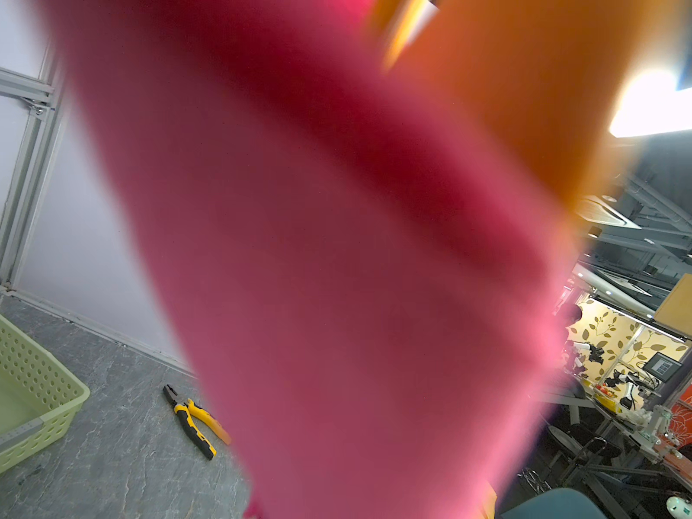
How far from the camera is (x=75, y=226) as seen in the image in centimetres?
67.0

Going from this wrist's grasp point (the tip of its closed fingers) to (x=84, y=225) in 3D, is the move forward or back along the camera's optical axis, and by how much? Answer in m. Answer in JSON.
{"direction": "forward", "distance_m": 0.575}

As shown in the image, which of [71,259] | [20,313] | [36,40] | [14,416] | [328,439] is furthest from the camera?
[71,259]

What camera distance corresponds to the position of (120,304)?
0.704 m

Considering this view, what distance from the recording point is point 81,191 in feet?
2.140

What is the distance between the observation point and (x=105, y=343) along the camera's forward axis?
651 mm

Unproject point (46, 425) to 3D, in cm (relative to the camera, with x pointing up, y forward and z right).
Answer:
(-21.5, 41.6, -41.4)

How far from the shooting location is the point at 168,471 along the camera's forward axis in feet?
1.642

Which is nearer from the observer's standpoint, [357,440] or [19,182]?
[357,440]

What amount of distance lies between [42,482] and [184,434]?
0.189 metres

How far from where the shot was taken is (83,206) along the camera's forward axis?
660 millimetres

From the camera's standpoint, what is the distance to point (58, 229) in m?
0.670

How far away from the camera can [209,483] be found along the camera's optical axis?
0.515m

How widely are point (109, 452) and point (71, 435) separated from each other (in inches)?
2.46

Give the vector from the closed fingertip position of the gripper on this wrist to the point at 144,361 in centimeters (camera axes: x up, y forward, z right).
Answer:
(-16.2, 56.7, -45.0)

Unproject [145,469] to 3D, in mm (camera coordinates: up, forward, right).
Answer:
(-320, 486, -325)

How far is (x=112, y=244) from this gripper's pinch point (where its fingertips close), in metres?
0.798

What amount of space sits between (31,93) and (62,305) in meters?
0.427

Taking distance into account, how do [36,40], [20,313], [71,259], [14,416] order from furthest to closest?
1. [71,259]
2. [20,313]
3. [36,40]
4. [14,416]

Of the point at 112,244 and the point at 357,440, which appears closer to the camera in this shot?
the point at 357,440

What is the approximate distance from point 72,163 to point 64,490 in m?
0.574

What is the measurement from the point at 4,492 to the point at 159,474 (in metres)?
0.174

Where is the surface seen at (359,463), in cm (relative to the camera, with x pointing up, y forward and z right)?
(-4.5, 6.9, 0.3)

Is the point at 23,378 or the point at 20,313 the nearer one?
the point at 23,378

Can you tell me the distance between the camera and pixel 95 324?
27.63 inches

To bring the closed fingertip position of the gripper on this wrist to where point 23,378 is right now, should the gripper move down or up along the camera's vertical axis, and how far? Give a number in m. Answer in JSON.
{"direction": "down", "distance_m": 0.129}

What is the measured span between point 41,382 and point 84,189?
1.252ft
